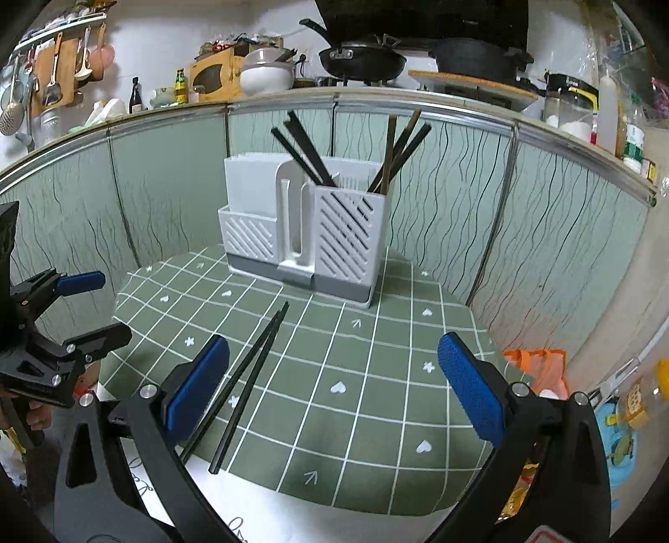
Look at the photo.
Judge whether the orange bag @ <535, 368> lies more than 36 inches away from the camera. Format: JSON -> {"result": false}
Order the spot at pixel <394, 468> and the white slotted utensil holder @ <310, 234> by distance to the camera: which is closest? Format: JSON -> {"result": "spot at pixel <394, 468>"}
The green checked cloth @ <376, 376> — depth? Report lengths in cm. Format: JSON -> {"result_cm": 26.2}
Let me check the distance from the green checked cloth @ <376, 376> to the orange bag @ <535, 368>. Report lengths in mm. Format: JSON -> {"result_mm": 509}
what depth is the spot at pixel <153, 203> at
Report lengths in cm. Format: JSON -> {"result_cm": 65.9}
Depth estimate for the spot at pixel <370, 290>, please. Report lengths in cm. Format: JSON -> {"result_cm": 33.8}
